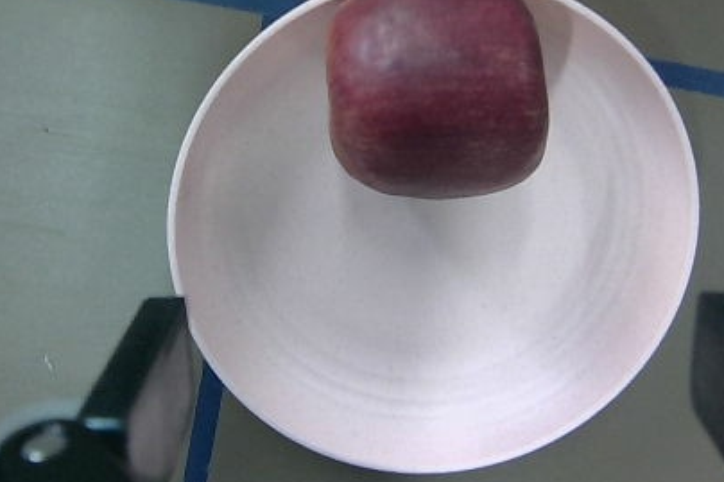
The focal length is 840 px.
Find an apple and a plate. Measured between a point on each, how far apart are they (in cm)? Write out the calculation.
Apple: pixel (432, 60), depth ≈ 25.2 cm
Plate: pixel (409, 335), depth ≈ 34.4 cm
Difference across the image ≈ 10.7 cm
Depth difference = 34.4 − 25.2 = 9.2 cm
Total distance = √(difference across the image² + depth difference²) = √(10.7² + 9.2²) = 14.1 cm
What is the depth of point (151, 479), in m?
0.12
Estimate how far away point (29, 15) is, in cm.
31.1
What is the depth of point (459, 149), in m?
0.26
